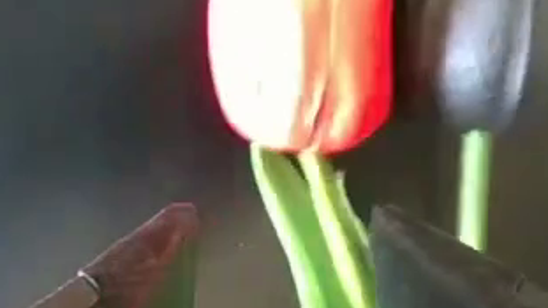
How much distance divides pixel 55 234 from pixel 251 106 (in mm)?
63

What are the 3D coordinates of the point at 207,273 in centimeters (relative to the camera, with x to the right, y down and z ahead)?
(-1.7, 2.9, 13.9)

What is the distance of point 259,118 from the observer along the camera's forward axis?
0.101 m

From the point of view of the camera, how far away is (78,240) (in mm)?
133

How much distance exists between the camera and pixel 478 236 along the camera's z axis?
0.445 ft

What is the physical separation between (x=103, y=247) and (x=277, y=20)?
0.237 ft

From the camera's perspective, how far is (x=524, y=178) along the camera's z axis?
142mm

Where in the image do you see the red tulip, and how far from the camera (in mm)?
(300, 25), 94 mm

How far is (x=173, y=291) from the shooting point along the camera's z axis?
7.9 centimetres

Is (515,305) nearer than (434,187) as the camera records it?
Yes

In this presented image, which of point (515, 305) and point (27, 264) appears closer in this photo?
point (515, 305)

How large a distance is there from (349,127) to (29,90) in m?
0.072

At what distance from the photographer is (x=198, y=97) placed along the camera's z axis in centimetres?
12.8

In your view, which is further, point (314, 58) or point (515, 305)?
point (314, 58)

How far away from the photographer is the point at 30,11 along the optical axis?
0.120 meters

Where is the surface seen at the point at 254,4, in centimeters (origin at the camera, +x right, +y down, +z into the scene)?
(-0.4, -2.6, 9.8)

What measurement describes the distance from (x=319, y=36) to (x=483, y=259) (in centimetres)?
4.3

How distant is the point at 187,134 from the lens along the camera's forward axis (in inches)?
5.13
